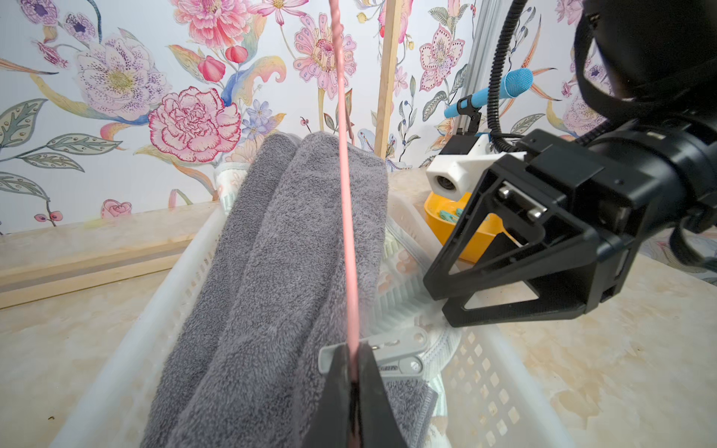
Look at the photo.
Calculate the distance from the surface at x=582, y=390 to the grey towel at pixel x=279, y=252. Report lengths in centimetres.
Approximately 34.0 cm.
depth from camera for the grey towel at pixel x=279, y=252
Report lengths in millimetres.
Approximately 192 mm.
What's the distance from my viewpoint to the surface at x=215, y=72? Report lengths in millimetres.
Approximately 467 mm.
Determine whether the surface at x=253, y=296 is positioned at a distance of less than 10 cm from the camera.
No.
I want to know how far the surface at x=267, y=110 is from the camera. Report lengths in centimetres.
Approximately 53.8 cm.
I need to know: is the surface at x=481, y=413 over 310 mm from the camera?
No.
